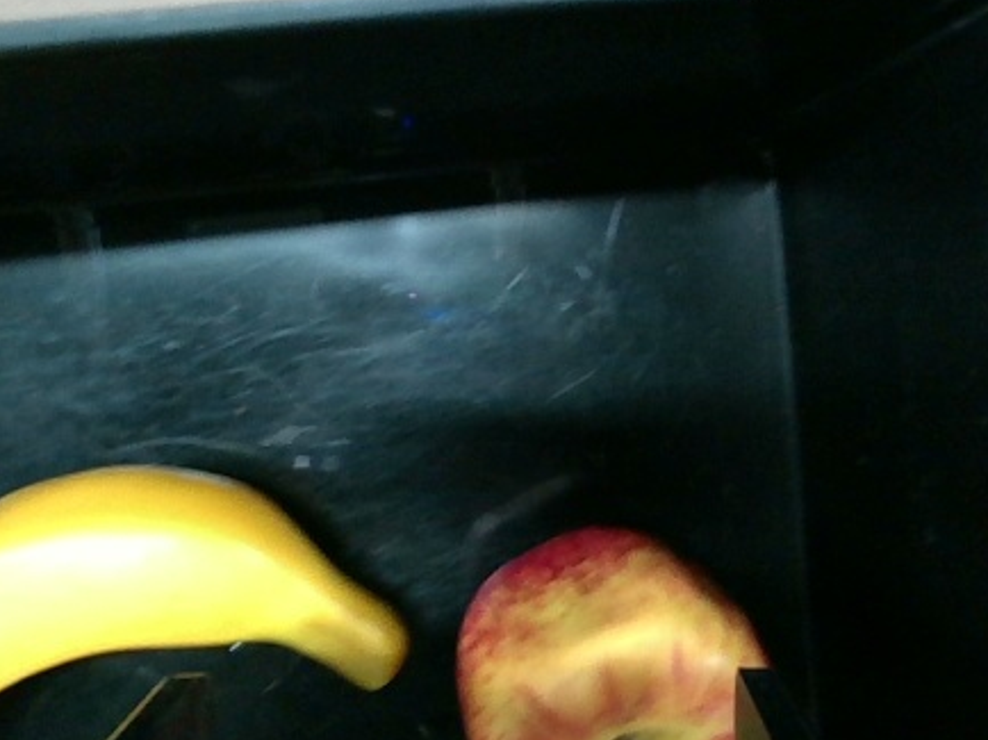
**If motion from the apple at pixel (608, 711)'s position to the banana at pixel (48, 586)'s position continued one more equal step, would it end up to the left or right of the banana at pixel (48, 586)? Return JSON.**
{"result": "left"}

**Suppose someone pokes the banana at pixel (48, 586) so it slides left in the picture; does it go away from the centre or toward the centre of the frame? Return JSON.**
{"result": "away from the centre"}

